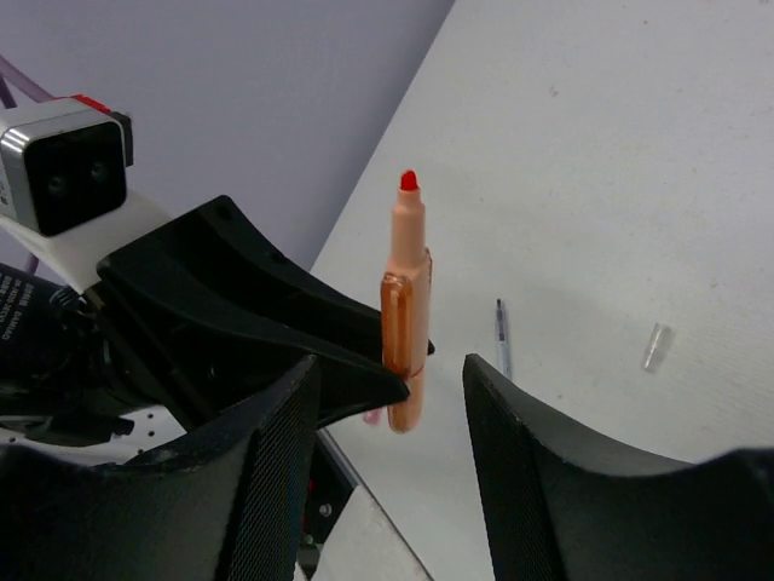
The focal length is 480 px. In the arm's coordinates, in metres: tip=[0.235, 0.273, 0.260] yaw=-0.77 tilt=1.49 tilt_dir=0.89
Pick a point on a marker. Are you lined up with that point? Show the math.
Marker: pixel (408, 301)
Where the gripper would land if lowered vertically: (685, 476)
Gap right in the picture: about 0.008 m, after correcting for the viewing angle (in raw pixels, the point is left of the landing spot)
Gap up in the picture: about 0.016 m
Picture right, in the arm's axes = (cos(yaw), sin(yaw)) = (cos(-0.77), sin(-0.77)) = (0.718, -0.696)
Picture up, in the arm's axes = (-sin(yaw), cos(yaw)) = (0.696, 0.718)
Move = gap right * picture right + gap up * picture up = 0.008 * (0.718, -0.696) + 0.016 * (0.696, 0.718) = (0.017, 0.006) m
Target = tip + move = (0.235, 0.273) + (0.017, 0.006) = (0.252, 0.279) m
Distance to move = sqrt(0.017^2 + 0.006^2) = 0.018 m
Lined up (within 0.02 m)? 0.018 < 0.02, so yes
